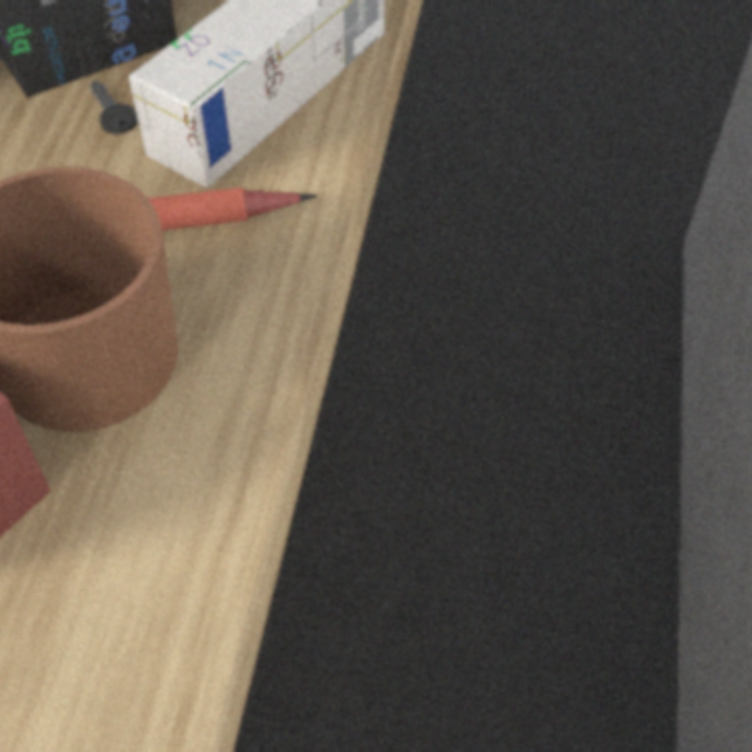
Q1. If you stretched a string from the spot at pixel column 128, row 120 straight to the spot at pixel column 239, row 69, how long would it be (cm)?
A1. 7.7

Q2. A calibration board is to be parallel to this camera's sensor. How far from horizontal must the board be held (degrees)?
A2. 36

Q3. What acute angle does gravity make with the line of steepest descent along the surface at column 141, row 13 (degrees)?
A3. 0

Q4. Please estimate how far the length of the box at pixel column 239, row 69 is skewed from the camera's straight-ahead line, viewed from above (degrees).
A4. 35

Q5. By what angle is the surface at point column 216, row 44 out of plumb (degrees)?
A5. 90

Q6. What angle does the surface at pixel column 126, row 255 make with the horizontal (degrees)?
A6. 87

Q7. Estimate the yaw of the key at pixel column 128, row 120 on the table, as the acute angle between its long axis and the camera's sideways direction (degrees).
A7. 51

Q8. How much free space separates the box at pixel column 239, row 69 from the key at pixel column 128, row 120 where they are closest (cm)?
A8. 1.8

